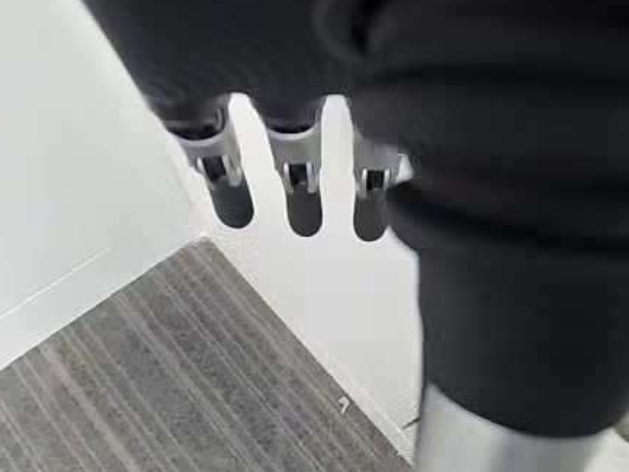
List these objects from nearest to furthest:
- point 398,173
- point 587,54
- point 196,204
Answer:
point 587,54, point 398,173, point 196,204

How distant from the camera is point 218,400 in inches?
23.96

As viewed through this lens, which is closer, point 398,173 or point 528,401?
point 528,401

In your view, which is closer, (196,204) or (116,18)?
(116,18)

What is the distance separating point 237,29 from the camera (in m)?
0.068

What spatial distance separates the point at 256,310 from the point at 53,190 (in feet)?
0.966

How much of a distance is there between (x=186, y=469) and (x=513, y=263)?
633 mm

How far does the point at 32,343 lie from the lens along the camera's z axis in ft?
2.103

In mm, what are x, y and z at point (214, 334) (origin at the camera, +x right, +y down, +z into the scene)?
(-142, 144, 647)

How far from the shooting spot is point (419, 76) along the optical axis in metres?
0.055

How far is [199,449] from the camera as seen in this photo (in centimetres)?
58.4

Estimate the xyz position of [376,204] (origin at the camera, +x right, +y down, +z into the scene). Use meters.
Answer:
(0.023, -0.011, 0.158)

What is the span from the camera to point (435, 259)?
2.44 inches

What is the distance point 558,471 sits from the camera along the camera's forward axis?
6.4cm

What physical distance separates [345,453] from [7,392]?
467 millimetres

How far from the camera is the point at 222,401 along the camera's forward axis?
60.7 centimetres

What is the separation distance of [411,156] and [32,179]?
18.56 inches

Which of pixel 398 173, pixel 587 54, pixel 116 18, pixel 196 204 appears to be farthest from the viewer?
pixel 196 204

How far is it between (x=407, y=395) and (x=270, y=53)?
1.385 ft

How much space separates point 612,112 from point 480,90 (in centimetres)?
1.5

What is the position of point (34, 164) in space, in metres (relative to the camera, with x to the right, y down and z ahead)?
(-0.249, -0.062, 0.438)

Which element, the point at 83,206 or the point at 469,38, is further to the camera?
the point at 83,206

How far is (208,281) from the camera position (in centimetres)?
68.2
